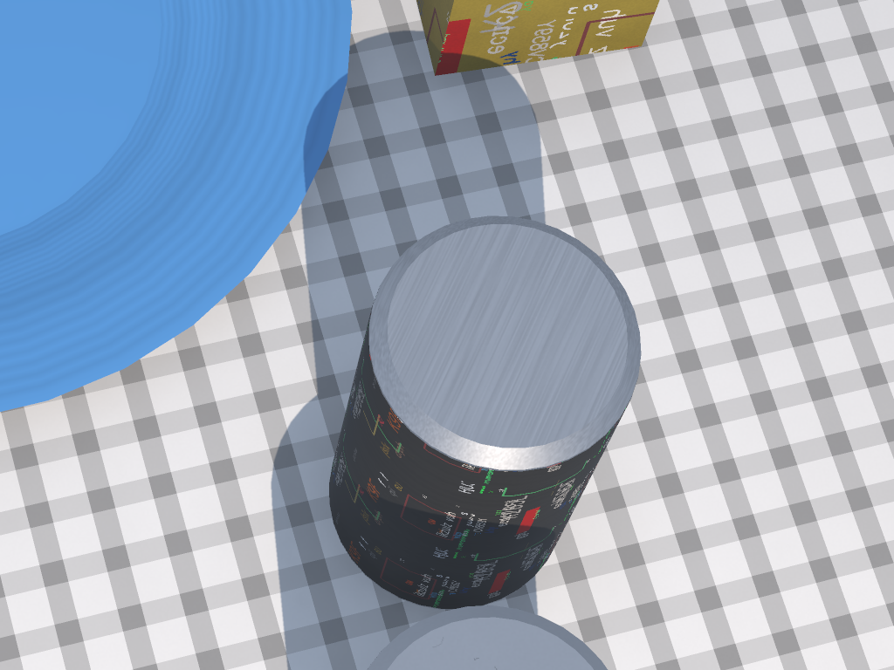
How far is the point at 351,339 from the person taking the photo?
0.783 meters

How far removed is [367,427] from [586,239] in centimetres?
14.9

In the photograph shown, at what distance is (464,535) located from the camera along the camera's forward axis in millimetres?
693

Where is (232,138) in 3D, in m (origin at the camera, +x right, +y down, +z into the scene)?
(-0.062, -0.057, 0.790)

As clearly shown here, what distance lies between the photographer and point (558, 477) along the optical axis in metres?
0.662

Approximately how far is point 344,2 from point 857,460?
0.200 m

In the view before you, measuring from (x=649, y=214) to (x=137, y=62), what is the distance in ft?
0.514

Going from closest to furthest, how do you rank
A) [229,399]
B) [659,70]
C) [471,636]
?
[471,636] → [229,399] → [659,70]

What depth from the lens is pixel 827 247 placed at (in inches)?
32.02

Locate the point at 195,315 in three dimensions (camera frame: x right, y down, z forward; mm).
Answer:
(-70, -5, 764)

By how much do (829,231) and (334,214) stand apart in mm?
147

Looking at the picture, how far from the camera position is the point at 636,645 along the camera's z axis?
759 mm

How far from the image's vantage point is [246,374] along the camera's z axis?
0.775 meters

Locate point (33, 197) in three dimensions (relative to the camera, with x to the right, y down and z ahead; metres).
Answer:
(-0.118, -0.039, 0.784)

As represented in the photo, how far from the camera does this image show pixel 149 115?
79.7 centimetres

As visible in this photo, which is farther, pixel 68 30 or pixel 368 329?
pixel 68 30

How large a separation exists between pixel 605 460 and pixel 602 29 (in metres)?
0.131

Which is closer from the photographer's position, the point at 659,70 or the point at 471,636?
the point at 471,636

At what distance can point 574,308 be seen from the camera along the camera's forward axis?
0.661 m

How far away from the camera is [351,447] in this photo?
704 millimetres

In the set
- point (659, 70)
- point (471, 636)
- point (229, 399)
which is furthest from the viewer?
point (659, 70)

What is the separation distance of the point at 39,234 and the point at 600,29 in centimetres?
17.6
